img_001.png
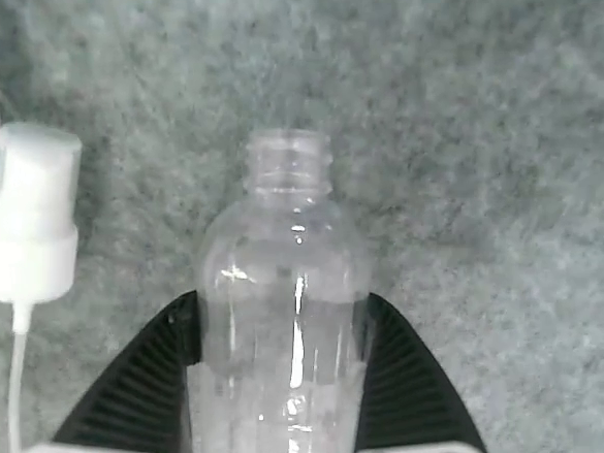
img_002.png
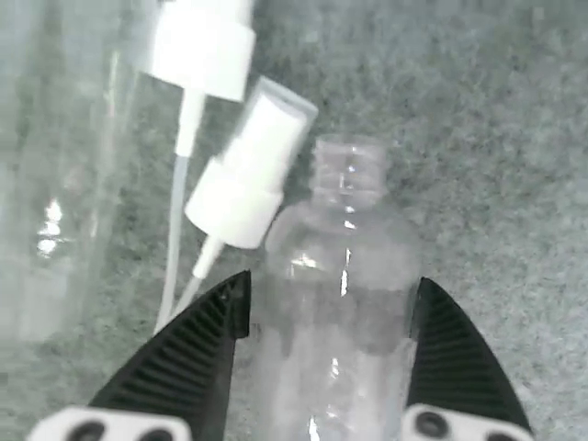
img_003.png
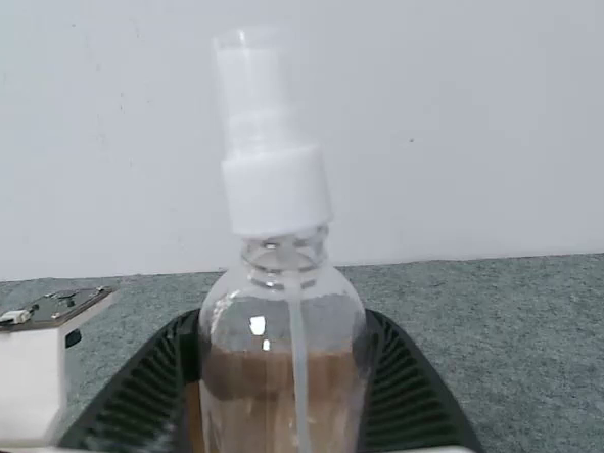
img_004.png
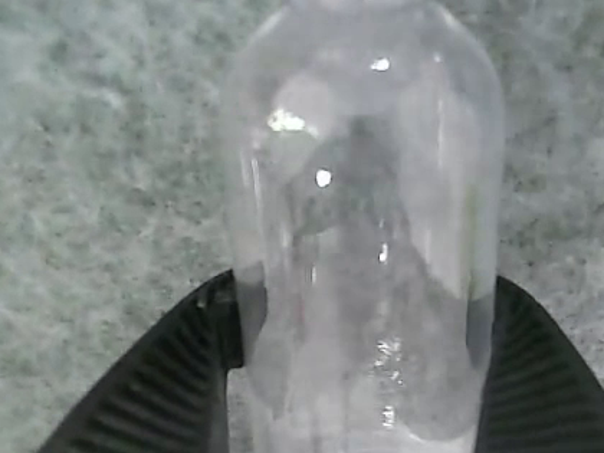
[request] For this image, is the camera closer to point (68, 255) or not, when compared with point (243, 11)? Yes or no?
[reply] No.
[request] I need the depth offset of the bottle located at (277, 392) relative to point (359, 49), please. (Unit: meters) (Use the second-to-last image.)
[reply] -0.351 m.
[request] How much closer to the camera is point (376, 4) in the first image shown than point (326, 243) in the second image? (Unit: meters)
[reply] 0.021 m.
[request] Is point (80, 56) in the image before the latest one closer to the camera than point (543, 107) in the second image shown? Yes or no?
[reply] No.
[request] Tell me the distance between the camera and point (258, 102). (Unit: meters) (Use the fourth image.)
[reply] 0.112 m.
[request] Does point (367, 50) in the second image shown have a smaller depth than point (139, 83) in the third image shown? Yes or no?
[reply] Yes.
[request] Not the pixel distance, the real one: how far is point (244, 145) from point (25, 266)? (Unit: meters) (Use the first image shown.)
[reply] 0.066 m.
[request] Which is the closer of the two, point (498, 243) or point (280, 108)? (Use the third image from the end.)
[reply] Point (280, 108).
